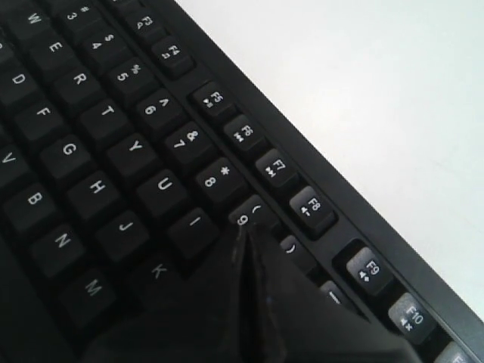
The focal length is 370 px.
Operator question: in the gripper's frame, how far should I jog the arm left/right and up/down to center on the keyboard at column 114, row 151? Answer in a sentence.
Move 1.9 inches left and 1.2 inches up.
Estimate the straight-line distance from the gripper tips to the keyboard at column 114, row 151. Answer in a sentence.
The fingertips are 2.6 inches from the keyboard.
